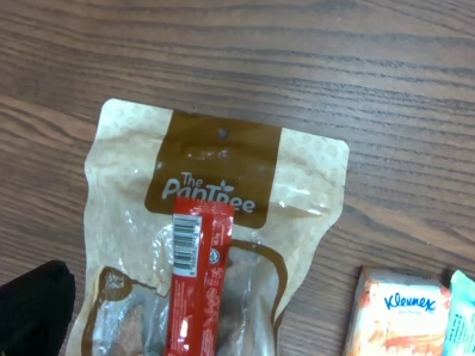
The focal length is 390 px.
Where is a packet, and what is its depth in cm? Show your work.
Position in the image: (400, 308)
Edge pixels: (352, 312), (446, 328)
Size in the image = √((446 - 352)² + (328 - 312)²) = 95 px
Actual size ≈ 5.5 cm
Depth = focal length × actual size / size in the image = 390 × 5.5 / 95 = 22.6 cm
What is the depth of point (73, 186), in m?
0.243
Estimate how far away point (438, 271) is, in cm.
25.0
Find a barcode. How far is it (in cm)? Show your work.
Position in the image: (185, 222)
Edge pixels: (187, 215), (187, 276)
Size in the image = 276 - 215 = 61 px
Actual size ≈ 3.3 cm
Depth = focal length × actual size / size in the image = 390 × 3.3 / 61 = 21.1 cm
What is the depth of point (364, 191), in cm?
24.8
